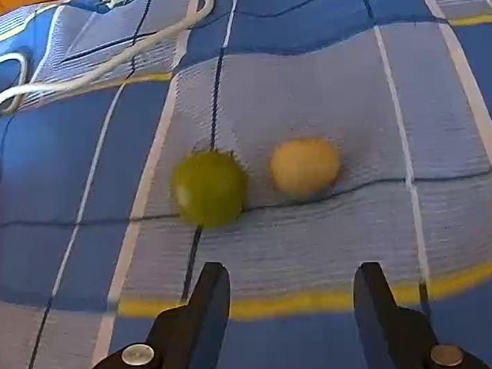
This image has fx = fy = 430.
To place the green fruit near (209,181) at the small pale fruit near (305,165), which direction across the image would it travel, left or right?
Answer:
right
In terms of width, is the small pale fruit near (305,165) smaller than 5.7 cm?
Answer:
yes
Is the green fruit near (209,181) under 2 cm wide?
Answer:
no
